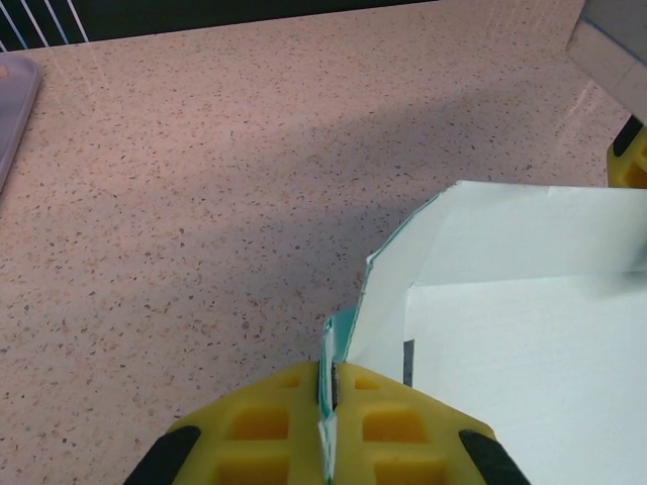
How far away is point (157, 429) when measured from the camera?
0.646 ft

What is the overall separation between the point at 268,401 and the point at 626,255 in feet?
0.50

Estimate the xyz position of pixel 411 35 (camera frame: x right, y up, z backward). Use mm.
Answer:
(98, 228, -432)

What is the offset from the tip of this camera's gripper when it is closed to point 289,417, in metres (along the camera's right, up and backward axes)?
(-0.007, 0.004, 0.026)

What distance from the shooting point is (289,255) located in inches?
10.25

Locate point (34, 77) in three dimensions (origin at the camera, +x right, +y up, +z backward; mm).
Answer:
(-255, 146, -344)

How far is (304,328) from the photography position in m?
0.23

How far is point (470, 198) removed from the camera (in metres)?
0.11

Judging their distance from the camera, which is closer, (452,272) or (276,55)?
(452,272)

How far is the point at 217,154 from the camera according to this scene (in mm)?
311

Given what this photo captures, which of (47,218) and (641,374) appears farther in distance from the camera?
(47,218)

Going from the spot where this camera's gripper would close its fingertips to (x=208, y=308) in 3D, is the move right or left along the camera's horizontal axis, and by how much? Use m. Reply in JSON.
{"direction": "left", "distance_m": 0.070}

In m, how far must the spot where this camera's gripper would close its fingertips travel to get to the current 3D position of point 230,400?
0.03

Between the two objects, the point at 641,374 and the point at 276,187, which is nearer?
the point at 641,374

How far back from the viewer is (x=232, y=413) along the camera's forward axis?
6.7cm

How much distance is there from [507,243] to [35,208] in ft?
0.98

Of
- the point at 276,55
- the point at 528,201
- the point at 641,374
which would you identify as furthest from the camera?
the point at 276,55

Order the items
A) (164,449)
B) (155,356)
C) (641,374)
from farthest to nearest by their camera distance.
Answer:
(155,356) → (641,374) → (164,449)

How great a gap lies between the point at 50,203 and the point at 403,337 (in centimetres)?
27.1

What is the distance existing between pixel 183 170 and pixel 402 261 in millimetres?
239

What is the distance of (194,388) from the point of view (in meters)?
0.21

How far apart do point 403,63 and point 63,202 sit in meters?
0.33

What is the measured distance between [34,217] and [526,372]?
1.008 ft

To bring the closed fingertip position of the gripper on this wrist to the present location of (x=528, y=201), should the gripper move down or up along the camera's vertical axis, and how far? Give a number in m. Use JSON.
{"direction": "up", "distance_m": 0.046}

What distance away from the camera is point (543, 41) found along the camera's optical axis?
1.440ft

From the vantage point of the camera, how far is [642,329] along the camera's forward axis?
165mm

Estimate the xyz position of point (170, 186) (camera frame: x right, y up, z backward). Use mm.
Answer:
(-113, 41, -289)
